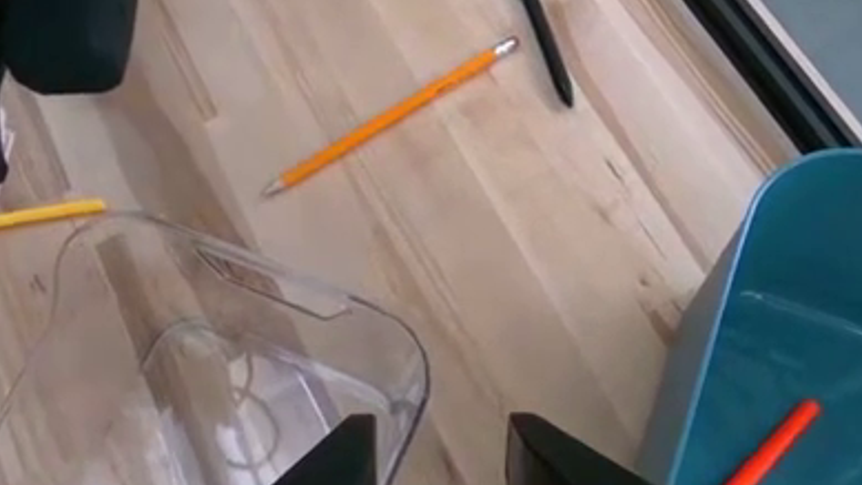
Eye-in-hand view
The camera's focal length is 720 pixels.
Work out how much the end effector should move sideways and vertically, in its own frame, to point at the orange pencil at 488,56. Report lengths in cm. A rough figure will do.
6 cm to the right and 5 cm up

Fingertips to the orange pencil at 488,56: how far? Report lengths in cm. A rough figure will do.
40 cm

